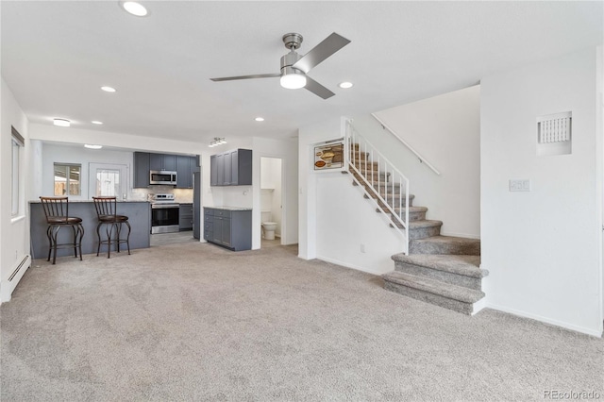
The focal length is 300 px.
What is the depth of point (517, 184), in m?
2.81
